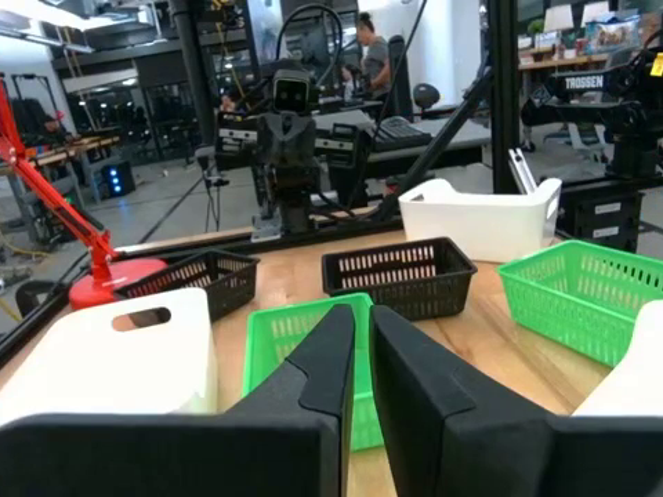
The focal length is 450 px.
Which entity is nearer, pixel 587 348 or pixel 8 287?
pixel 587 348

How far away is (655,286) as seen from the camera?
40.9cm

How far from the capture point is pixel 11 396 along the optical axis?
1.003ft

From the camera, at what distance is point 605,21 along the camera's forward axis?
3.19 meters

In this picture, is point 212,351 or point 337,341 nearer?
point 337,341

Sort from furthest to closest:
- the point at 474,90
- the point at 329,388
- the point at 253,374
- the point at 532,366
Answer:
the point at 474,90
the point at 532,366
the point at 253,374
the point at 329,388

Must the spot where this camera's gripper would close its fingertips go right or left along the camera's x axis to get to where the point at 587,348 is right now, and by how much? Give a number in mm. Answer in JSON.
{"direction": "right", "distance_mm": 209}

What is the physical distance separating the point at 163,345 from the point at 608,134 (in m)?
0.75

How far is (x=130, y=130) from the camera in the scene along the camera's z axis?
15.760 ft

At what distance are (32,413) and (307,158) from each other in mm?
411

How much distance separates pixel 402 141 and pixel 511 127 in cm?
33.7

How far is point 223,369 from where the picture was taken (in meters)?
0.45

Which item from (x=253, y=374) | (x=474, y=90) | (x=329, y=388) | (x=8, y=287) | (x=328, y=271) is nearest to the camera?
(x=329, y=388)

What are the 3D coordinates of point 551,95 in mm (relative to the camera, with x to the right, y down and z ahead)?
(412, -286, 851)

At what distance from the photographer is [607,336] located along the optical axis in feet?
1.17

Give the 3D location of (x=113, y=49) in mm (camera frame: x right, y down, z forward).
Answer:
(-2187, -2005, 4402)

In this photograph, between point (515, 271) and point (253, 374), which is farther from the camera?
point (515, 271)

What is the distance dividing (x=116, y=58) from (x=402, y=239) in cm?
474.8

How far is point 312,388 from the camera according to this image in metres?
0.07

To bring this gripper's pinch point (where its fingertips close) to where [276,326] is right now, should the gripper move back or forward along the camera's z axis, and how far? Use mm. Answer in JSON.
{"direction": "forward", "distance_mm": 314}

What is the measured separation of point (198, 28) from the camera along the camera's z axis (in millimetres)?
1130

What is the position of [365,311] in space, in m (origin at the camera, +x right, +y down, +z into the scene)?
(0.031, 0.059, 0.423)

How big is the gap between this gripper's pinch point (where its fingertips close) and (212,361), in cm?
30.9

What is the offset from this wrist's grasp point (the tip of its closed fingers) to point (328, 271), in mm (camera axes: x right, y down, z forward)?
(-11, 6, 408)

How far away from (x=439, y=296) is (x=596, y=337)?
14.4cm

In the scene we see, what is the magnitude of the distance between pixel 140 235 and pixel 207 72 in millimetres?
3060

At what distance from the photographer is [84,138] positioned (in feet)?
14.91
